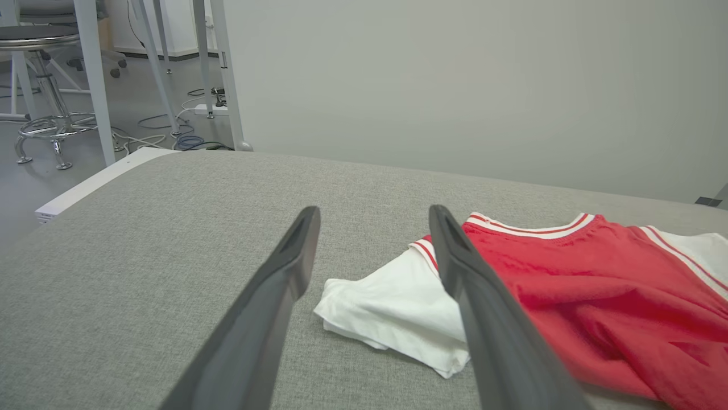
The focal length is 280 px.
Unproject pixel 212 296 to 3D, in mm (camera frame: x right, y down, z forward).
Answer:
(-117, 79, 212)

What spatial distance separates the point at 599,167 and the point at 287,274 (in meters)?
0.777

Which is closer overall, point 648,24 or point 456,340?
point 456,340

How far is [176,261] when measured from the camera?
0.780ft

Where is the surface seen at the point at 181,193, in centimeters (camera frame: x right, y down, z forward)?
(-21.6, -0.2, 32.4)

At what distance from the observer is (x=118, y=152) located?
1.092 m

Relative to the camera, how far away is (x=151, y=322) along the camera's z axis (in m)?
0.192

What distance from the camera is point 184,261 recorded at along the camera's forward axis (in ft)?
0.784

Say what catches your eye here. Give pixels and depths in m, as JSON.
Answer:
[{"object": "garment", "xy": [597, 285], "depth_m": 0.206}, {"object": "stool", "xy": [56, 99], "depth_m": 0.983}]

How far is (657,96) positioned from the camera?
515 mm

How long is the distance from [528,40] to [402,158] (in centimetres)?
33.4

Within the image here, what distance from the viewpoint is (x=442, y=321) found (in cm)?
17.6

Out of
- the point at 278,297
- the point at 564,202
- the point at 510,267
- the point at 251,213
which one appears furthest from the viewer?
the point at 564,202

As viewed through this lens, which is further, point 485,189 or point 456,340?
point 485,189

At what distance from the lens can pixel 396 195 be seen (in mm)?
350

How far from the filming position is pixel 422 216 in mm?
315

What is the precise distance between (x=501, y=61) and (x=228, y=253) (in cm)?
57.0

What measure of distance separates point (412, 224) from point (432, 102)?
0.382 m
